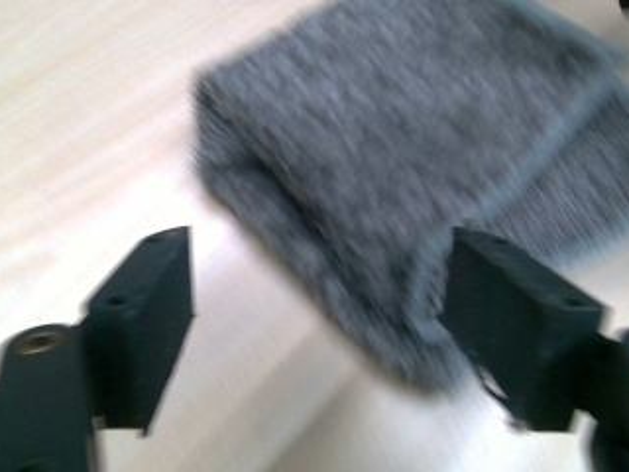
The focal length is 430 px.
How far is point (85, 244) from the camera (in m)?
0.158
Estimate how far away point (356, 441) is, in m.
0.128
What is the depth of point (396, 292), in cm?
13.6
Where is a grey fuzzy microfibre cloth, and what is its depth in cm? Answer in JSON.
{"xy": [423, 115], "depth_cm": 15.6}
